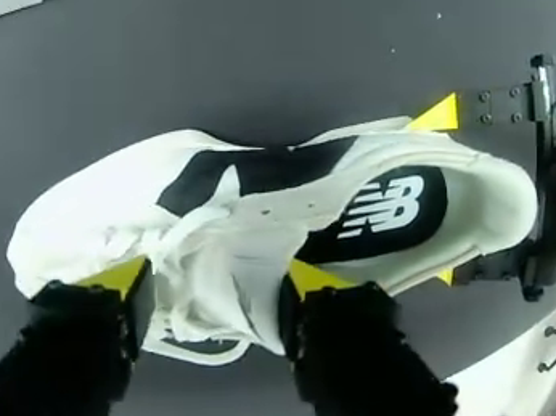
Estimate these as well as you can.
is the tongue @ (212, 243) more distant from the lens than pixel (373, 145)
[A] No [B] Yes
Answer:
A
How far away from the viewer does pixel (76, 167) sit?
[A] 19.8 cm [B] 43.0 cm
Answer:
A
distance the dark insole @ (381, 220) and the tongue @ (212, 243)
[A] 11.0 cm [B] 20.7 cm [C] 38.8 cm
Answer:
A
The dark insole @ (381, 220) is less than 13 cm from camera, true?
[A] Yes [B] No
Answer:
B
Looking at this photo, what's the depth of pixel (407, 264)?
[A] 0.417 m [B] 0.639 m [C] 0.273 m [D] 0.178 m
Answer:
D
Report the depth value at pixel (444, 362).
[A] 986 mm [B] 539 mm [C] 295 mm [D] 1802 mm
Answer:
C
